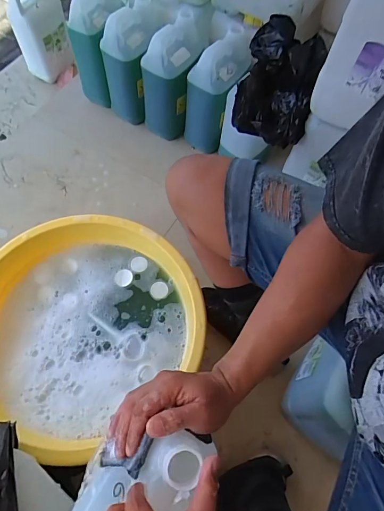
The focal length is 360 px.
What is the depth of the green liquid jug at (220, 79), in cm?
103.7
